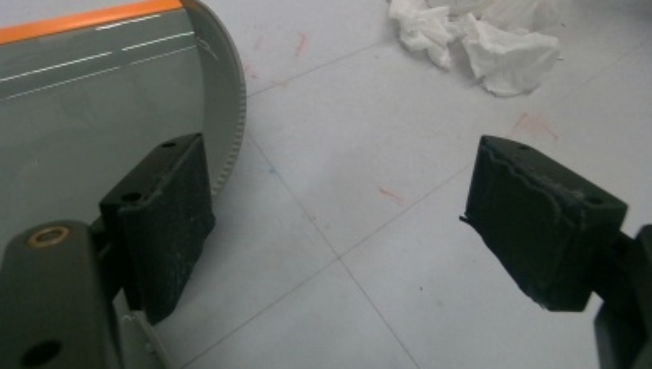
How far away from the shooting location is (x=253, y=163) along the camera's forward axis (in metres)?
0.166

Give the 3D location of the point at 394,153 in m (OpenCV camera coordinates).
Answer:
(0.034, -0.015, 0.182)

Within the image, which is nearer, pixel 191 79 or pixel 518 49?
pixel 191 79

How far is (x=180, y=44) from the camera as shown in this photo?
0.609ft

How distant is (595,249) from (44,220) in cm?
17.1

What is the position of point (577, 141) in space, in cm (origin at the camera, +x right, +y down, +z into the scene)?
(14.6, -2.5, 21.3)

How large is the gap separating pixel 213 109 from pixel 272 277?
80mm

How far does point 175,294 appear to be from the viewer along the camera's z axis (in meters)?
0.081

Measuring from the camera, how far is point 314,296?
0.142 metres

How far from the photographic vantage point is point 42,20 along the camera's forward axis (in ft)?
0.563

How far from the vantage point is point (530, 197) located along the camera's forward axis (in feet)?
0.276

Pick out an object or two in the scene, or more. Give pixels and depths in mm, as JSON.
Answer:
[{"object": "dustpan", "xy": [71, 133], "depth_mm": 151}]

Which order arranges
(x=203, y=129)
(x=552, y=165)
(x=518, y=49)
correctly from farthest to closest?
(x=518, y=49)
(x=203, y=129)
(x=552, y=165)

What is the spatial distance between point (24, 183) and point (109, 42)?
0.081 metres

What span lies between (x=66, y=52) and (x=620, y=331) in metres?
0.222

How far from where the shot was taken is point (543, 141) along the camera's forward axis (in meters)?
0.207

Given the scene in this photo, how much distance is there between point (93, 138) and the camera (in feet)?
0.498

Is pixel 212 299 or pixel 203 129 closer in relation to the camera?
pixel 212 299
